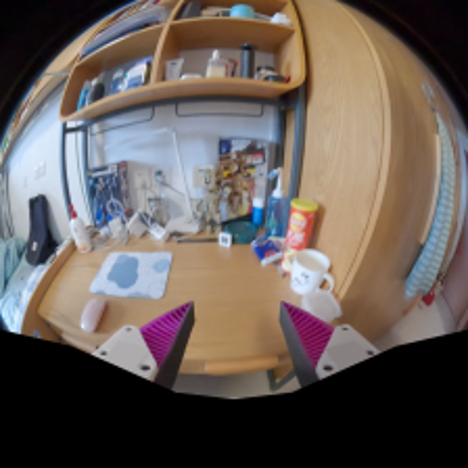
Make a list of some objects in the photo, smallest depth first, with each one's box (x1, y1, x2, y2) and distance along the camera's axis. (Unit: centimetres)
1. pink computer mouse: [81, 299, 107, 332]; 29.9 cm
2. white plastic cup: [301, 288, 343, 324]; 41.0 cm
3. white mug: [290, 249, 334, 295]; 43.8 cm
4. blue mouse pad: [90, 253, 171, 299]; 47.3 cm
5. red chip canister: [282, 198, 318, 274]; 50.9 cm
6. blue snack packet: [251, 236, 282, 265]; 62.2 cm
7. small white clock: [219, 232, 232, 247]; 66.5 cm
8. blue pump bottle: [265, 167, 288, 238]; 75.6 cm
9. white desk lamp: [148, 127, 201, 234]; 76.6 cm

